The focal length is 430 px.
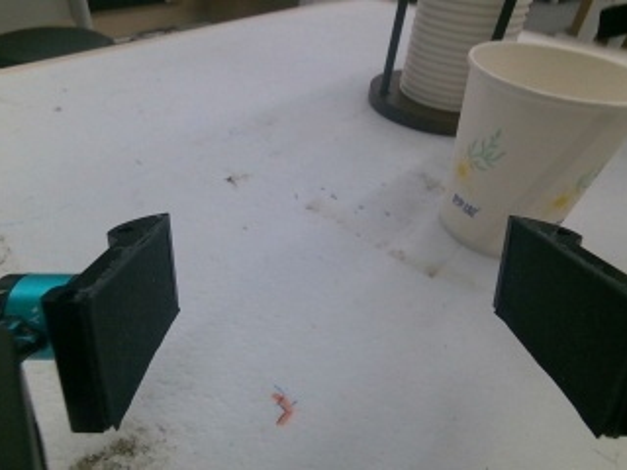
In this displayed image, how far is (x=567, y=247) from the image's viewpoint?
0.08 metres

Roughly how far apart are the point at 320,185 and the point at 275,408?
0.14 metres

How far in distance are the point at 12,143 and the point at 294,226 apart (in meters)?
0.19

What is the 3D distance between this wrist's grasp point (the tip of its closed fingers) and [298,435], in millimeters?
60

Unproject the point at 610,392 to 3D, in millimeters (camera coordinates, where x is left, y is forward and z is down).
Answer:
(-49, 71, 26)

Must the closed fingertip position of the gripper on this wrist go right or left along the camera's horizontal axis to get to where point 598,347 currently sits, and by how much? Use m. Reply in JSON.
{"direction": "right", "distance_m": 0.043}

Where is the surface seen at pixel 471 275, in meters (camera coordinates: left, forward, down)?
(-0.072, 0.198, 0.018)

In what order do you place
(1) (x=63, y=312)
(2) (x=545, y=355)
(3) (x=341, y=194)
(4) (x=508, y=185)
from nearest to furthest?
(1) (x=63, y=312) → (2) (x=545, y=355) → (4) (x=508, y=185) → (3) (x=341, y=194)

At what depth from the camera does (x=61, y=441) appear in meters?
0.12

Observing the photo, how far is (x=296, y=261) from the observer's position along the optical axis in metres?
0.20

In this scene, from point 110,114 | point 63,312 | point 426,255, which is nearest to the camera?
point 63,312

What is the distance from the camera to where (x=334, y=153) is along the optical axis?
0.904 feet

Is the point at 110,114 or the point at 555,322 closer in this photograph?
the point at 555,322

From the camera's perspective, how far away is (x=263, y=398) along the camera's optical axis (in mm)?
142

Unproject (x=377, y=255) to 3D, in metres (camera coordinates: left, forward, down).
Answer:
(-0.030, 0.203, 0.010)

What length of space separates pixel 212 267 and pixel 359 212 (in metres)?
0.09

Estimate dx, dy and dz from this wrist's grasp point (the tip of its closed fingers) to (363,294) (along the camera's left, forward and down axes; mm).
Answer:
(-16, 69, 18)

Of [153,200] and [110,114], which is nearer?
[153,200]

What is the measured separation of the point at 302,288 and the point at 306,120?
167 millimetres

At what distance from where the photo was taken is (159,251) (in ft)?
0.31

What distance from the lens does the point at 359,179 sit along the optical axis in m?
0.25

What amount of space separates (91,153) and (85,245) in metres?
0.09

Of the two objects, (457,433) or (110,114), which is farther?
(110,114)

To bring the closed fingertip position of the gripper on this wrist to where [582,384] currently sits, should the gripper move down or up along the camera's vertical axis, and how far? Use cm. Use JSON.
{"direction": "down", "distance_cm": 1.9}

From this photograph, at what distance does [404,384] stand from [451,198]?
0.323 feet

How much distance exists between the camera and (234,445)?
0.423 ft

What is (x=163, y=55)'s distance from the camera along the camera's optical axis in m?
0.40
